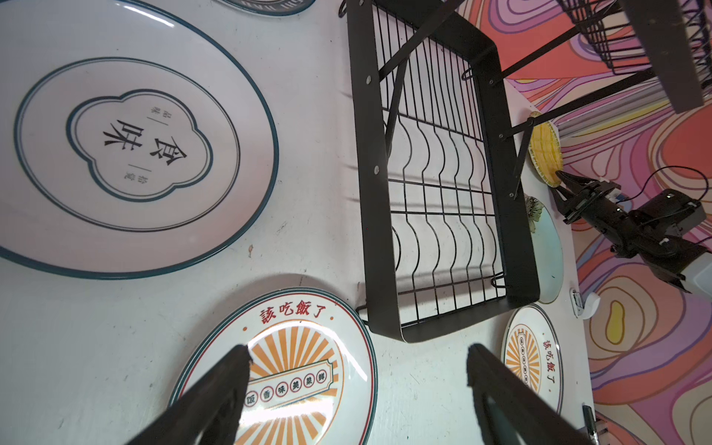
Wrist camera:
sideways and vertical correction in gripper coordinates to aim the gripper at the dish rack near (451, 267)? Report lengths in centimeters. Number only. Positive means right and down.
13.3, 12.7
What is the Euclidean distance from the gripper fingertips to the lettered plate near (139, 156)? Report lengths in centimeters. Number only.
21.8
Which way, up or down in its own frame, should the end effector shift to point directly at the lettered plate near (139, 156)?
up
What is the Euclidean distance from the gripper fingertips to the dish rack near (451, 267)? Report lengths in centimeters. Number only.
28.8
